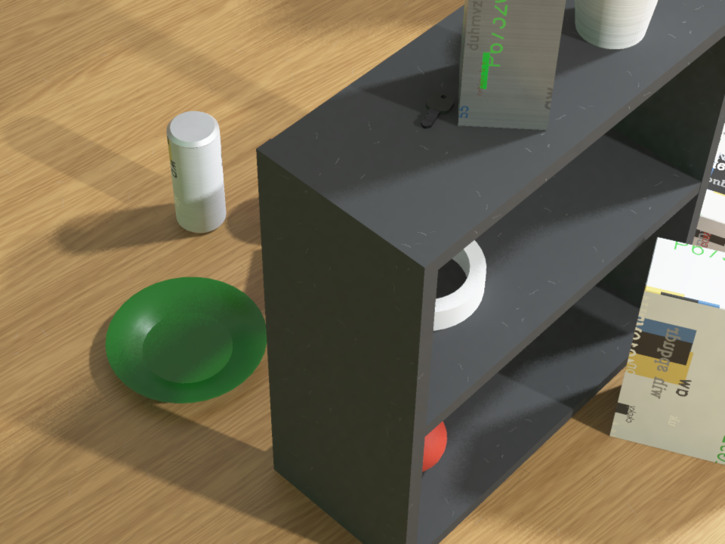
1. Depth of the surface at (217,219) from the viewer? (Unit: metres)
About 1.59 m
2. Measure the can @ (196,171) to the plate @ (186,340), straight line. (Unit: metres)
About 0.17 m
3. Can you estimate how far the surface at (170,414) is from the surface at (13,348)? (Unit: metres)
About 0.18 m
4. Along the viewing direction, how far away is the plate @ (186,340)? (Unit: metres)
About 1.50 m
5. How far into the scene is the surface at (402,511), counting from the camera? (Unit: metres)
About 1.26 m
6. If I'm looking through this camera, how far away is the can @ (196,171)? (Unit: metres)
About 1.53 m
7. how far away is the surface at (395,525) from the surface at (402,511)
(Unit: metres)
About 0.03 m
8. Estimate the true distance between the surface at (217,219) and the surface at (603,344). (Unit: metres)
About 0.42 m
